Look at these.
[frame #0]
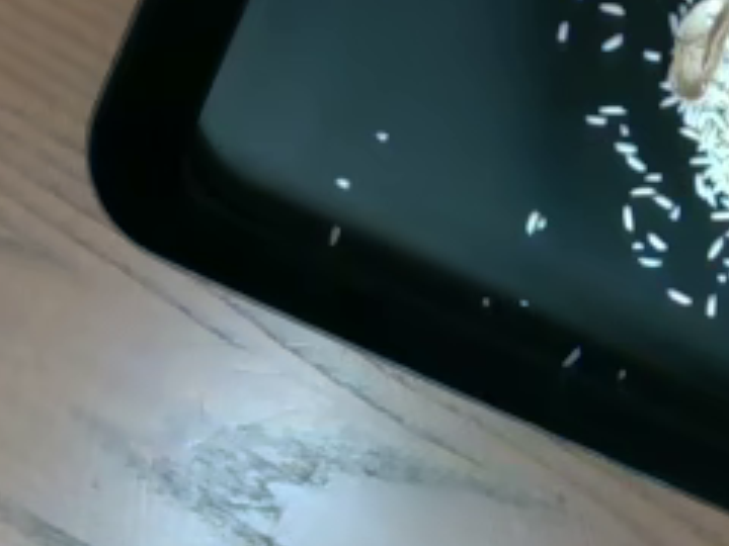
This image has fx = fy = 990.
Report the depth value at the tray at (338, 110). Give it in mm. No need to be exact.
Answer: about 257 millimeters
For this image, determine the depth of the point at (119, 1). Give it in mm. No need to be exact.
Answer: about 263 millimeters
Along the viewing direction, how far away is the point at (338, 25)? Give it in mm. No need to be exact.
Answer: about 254 millimeters
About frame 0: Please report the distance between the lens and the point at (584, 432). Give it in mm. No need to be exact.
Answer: about 228 millimeters
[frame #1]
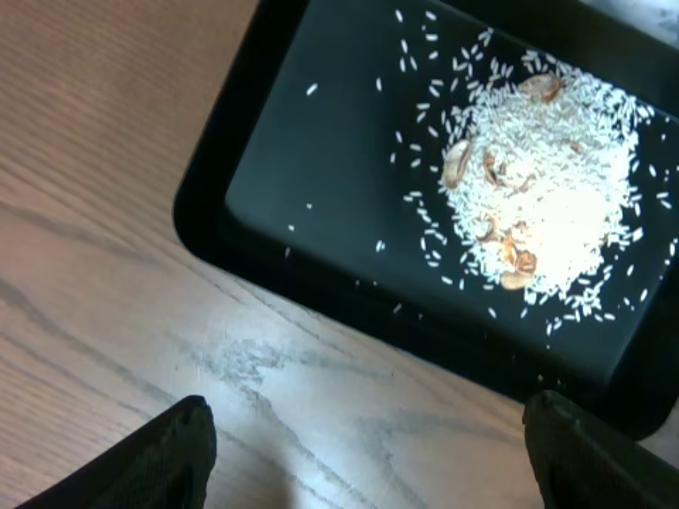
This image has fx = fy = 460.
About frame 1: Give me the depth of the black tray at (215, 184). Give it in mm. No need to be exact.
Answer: about 248 millimeters
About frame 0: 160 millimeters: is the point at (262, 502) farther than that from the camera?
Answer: yes
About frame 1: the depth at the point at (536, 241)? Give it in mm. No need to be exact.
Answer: about 250 millimeters
